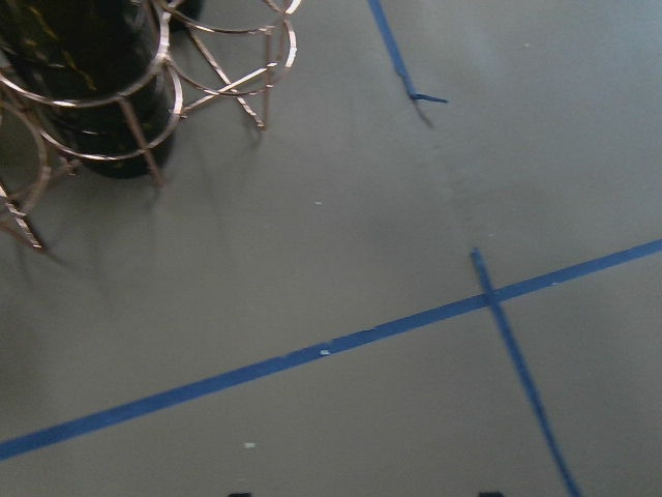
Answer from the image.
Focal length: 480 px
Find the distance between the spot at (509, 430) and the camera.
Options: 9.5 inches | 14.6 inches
14.6 inches
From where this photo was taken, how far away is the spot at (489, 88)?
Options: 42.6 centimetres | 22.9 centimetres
42.6 centimetres
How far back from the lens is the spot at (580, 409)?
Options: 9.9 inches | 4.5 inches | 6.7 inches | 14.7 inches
14.7 inches
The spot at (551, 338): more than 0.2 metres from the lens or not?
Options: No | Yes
Yes
